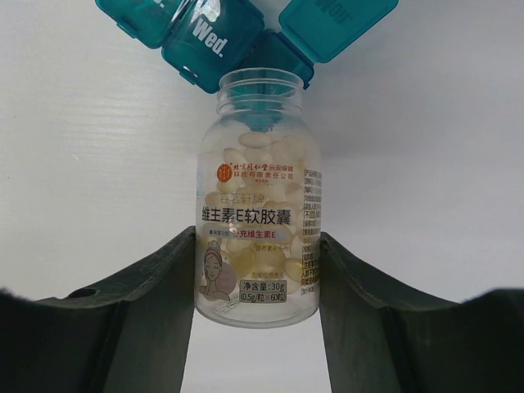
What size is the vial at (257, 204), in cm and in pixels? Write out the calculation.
Physical span ≈ 9.1 cm
Endpoints: (255, 328), (261, 68)
Apparent span = sqrt((261 - 255)^2 + (328 - 68)^2) = 260 px
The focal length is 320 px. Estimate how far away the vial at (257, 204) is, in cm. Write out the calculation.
Depth = focal length * physical span / apparent span = 320 * 9.1 / 260 = 11.2 cm
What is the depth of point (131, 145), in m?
0.182
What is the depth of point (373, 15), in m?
0.116
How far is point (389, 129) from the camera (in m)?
0.183
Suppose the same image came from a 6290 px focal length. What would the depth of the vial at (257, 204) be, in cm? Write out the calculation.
Depth = focal length * physical span / apparent span = 6290 * 9.1 / 260 = 220.2 cm
